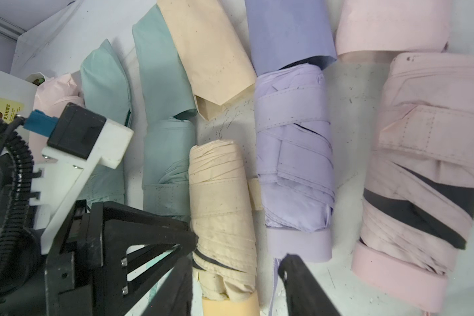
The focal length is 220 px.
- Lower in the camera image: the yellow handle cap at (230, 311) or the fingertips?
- The yellow handle cap at (230, 311)
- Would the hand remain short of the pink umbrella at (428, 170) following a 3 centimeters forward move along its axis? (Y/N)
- Y
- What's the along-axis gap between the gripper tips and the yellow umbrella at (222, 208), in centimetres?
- Approximately 9.4 centimeters
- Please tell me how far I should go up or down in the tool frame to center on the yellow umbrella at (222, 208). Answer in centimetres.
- Down by 5.2 centimeters
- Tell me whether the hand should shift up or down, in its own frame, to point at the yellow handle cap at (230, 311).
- Down
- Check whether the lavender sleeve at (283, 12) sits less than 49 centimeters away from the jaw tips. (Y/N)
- Y
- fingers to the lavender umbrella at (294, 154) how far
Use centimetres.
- Approximately 11.2 centimeters
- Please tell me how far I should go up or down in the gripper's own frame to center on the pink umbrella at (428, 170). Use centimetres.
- Up by 0.7 centimeters
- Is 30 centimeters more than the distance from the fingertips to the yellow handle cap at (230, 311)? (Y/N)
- Y
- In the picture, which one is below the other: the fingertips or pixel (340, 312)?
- Pixel (340, 312)
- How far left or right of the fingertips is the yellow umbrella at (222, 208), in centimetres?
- Left by 1.4 centimeters
